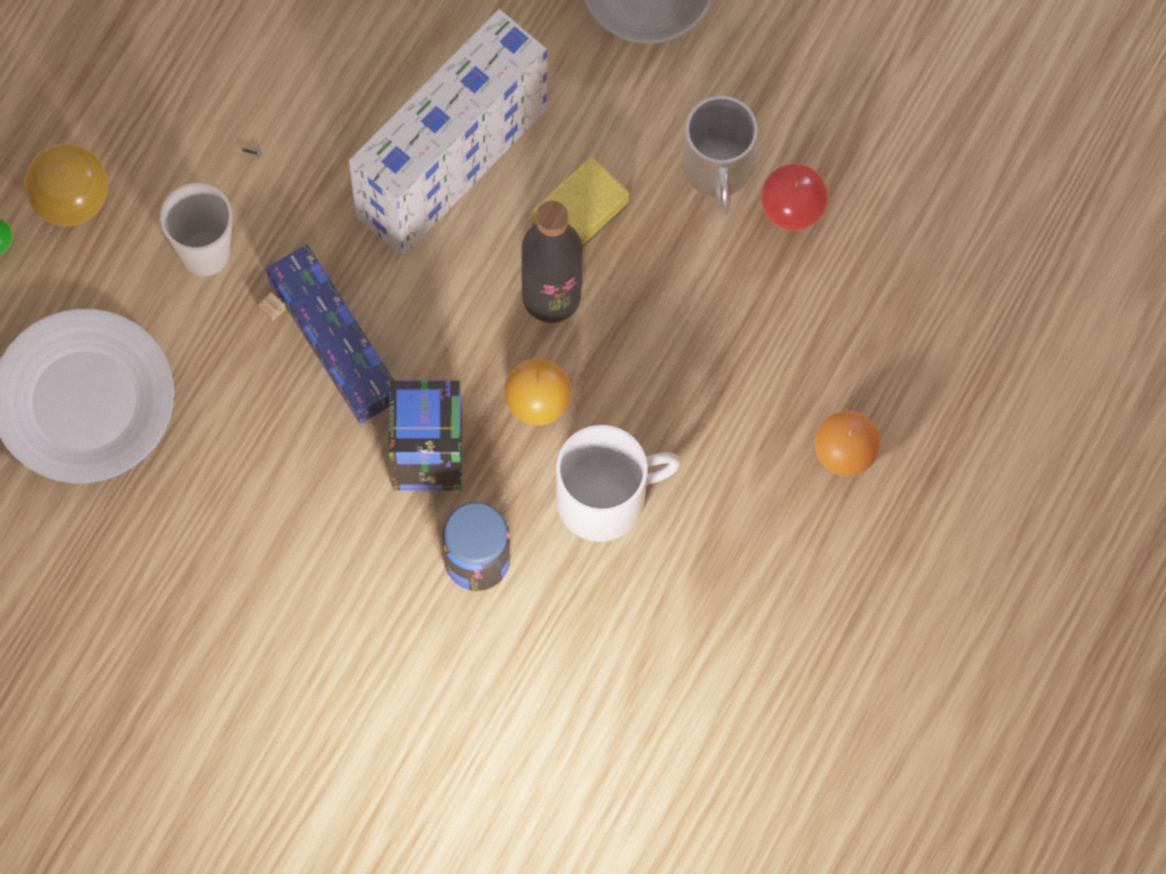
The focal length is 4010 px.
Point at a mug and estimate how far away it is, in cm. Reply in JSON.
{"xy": [719, 148], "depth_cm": 407.9}
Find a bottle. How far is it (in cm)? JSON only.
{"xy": [551, 265], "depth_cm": 387.9}
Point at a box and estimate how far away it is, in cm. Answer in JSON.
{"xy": [331, 332], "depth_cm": 398.2}
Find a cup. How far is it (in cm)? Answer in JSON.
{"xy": [198, 227], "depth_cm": 403.6}
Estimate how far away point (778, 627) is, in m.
3.936
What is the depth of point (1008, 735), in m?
3.907
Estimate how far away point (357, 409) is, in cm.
395.9
